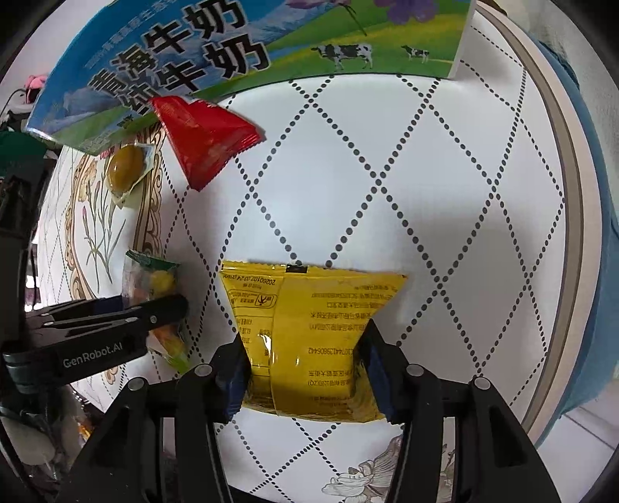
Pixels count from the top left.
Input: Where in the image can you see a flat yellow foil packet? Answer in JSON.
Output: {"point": [310, 333]}
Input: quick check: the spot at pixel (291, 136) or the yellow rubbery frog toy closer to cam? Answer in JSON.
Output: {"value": null}
